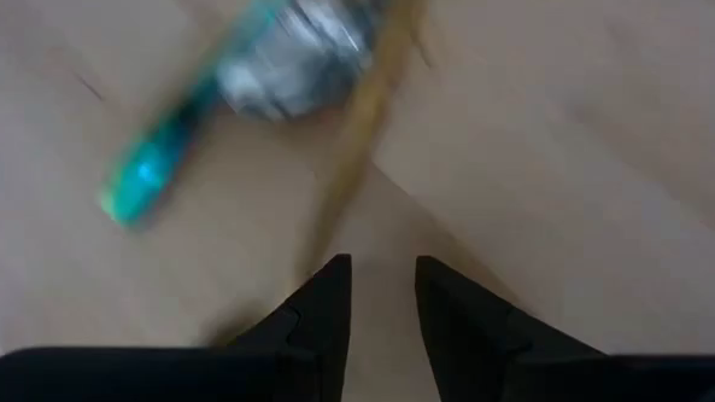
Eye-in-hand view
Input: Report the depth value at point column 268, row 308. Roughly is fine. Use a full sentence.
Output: The estimated depth of point column 268, row 308 from the camera is 12 cm.
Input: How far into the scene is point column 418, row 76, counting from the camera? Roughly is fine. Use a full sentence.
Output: From the lens, point column 418, row 76 is about 12 cm away.
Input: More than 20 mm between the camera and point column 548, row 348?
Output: yes
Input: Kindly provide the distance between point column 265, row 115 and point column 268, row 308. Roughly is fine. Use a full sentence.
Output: From point column 265, row 115 to point column 268, row 308 it is 6 cm.
